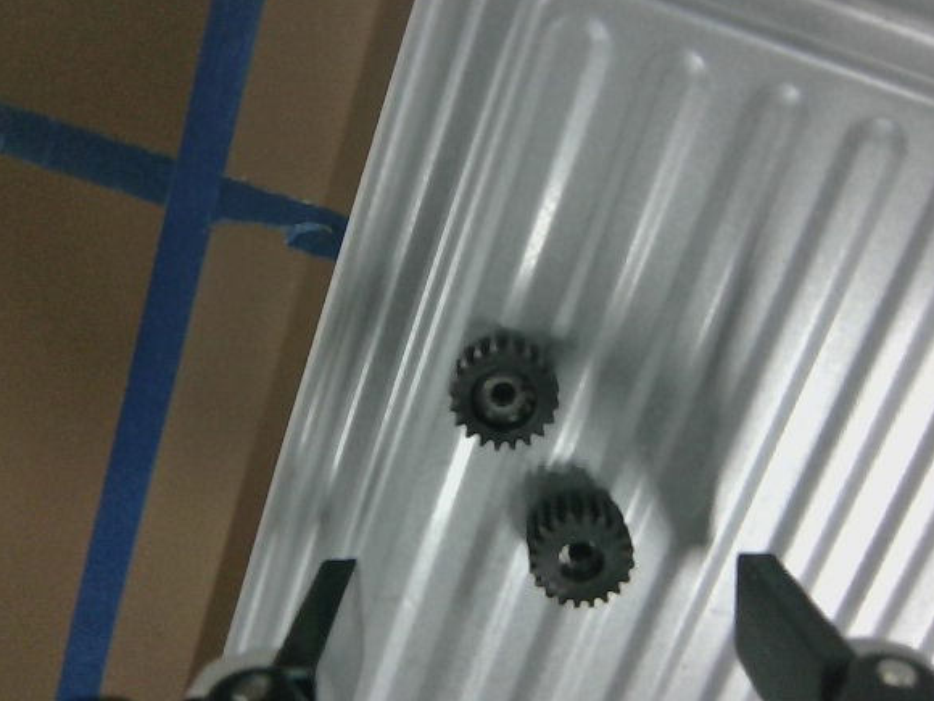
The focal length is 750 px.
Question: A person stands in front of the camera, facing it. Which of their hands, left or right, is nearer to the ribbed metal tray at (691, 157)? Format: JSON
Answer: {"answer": "left"}

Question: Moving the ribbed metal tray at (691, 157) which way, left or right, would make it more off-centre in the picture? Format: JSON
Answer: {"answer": "right"}

